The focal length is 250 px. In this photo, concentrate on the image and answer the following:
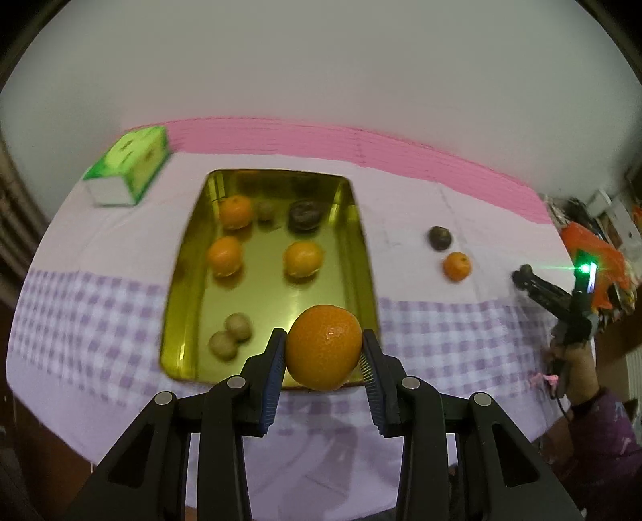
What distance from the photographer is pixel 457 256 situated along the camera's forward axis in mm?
298

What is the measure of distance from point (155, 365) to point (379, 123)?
0.545 metres

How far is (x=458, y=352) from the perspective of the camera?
251 mm

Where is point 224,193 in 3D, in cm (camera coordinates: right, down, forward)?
(-12.9, -10.3, 30.3)

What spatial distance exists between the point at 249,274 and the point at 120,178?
243 millimetres

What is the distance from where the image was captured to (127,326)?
202 mm

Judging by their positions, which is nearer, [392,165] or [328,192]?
[328,192]

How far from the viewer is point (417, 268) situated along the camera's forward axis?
0.306 metres

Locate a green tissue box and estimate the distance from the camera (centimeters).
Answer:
(128, 168), 24.6 centimeters

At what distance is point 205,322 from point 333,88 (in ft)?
1.500

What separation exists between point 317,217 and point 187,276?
0.167 m

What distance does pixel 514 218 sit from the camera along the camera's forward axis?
0.431m

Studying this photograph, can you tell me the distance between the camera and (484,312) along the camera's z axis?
0.934ft

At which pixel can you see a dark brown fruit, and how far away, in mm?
(304, 215), 295 mm

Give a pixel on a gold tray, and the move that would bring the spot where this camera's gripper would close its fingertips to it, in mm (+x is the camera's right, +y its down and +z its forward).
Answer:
(180,280), offset (-135, -25, 79)

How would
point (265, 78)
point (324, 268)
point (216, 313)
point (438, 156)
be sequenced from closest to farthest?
point (216, 313) < point (324, 268) < point (265, 78) < point (438, 156)

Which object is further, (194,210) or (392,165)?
(392,165)

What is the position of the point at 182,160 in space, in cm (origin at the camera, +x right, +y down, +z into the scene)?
(-23.9, -19.0, 34.7)

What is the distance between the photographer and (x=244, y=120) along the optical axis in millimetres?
436

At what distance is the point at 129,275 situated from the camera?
0.231 m

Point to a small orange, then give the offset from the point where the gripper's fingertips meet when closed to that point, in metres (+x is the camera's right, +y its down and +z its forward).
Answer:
(456, 265), offset (0.181, -0.041, 0.163)
